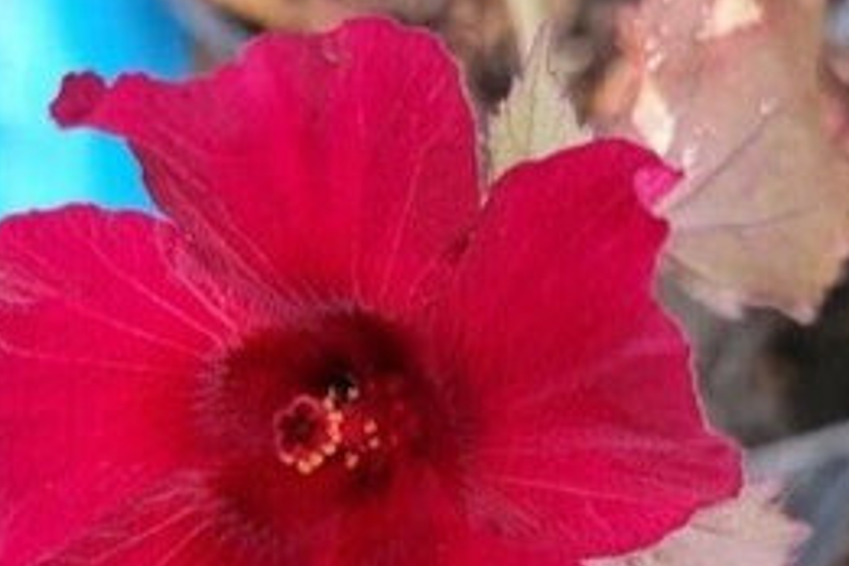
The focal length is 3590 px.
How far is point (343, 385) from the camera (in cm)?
41.5
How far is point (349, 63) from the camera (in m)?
0.39
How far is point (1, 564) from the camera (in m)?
0.40
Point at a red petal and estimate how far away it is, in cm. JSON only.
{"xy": [307, 157], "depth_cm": 38.9}
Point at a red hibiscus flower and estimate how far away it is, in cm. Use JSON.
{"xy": [317, 457], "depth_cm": 41.1}
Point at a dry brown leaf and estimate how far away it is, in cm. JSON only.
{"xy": [743, 134], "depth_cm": 46.7}
